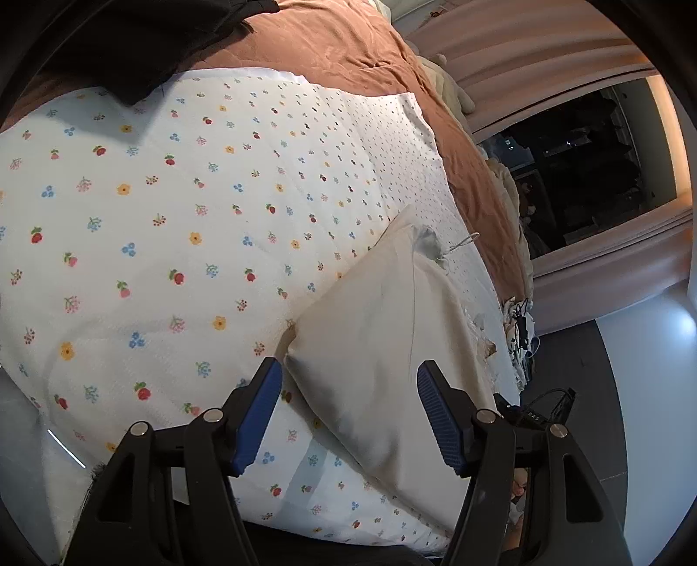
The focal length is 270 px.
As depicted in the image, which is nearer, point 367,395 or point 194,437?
point 194,437

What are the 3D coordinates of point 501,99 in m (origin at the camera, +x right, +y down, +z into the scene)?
(0.829, -1.044, 0.963)

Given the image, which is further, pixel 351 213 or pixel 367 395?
pixel 351 213

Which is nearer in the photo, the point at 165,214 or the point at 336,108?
the point at 165,214

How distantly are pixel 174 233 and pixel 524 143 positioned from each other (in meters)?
2.15

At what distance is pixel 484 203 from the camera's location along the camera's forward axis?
768 mm

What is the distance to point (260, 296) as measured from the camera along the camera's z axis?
5.56 inches

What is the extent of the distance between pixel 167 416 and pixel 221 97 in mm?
211

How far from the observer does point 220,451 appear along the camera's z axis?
6.2 cm

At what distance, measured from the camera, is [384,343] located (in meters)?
0.18

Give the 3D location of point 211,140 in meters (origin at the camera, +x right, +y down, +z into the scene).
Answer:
(-0.085, -0.098, 0.135)

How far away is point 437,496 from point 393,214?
1.067 feet

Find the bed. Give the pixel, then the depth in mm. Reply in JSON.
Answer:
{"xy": [153, 218], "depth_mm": 98}

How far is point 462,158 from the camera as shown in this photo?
70.1 cm

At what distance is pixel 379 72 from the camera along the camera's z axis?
0.49 meters

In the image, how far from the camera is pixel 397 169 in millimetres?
438

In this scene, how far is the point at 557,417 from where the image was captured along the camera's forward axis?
260mm

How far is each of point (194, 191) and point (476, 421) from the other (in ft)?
0.53
